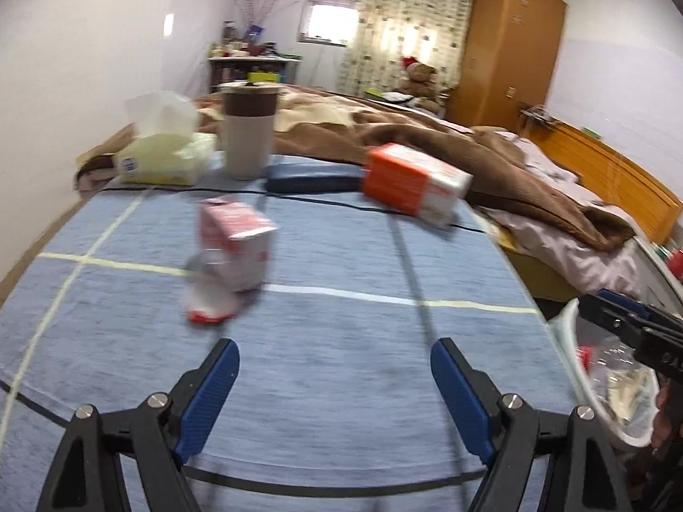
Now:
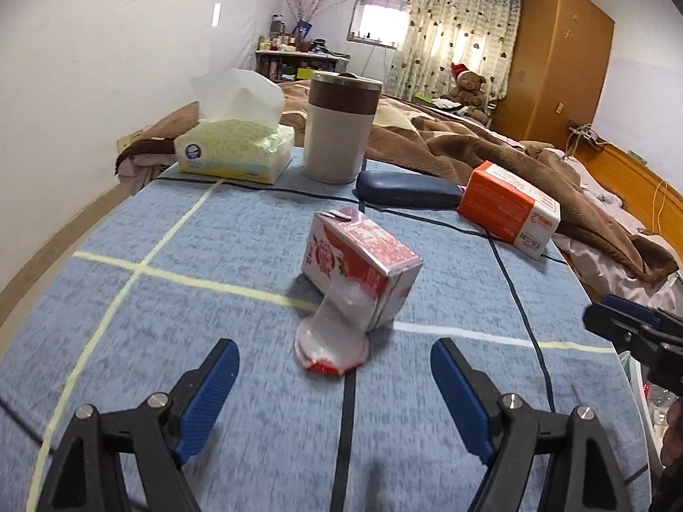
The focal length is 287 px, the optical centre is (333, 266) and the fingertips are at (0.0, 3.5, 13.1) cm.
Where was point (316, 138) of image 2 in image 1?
[230, 142]
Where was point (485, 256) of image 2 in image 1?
[378, 228]
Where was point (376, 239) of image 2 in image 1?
[235, 216]
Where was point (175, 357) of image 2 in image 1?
[104, 317]
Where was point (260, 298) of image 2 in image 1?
[164, 272]
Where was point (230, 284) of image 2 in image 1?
[145, 264]
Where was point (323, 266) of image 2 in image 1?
[205, 243]
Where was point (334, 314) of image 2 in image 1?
[214, 279]
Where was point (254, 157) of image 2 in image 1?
[174, 164]
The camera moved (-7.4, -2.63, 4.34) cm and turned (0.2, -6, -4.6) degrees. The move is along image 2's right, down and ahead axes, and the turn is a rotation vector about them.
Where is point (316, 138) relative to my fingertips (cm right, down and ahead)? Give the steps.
In image 1: (230, 142)
Lens distortion: too large to triangulate
Depth: about 31.2 cm
Right of the camera: about -2.0 cm
Down from the camera: about -14.9 cm
Offset = (right, down, depth) - fingertips = (-2.0, -14.9, 31.2) - (0.0, 3.5, 13.1) = (-2.0, -18.4, 18.1) cm
Between the fingers? no
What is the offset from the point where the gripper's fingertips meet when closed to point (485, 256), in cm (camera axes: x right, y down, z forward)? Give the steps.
In image 1: (378, 228)
Lens distortion: too large to triangulate
Depth: about 28.1 cm
Right of the camera: about 16.5 cm
Down from the camera: about -1.1 cm
Offset = (right, down, depth) - fingertips = (16.5, -1.1, 28.1) - (0.0, 3.5, 13.1) = (16.5, -4.6, 15.0) cm
Between the fingers? no
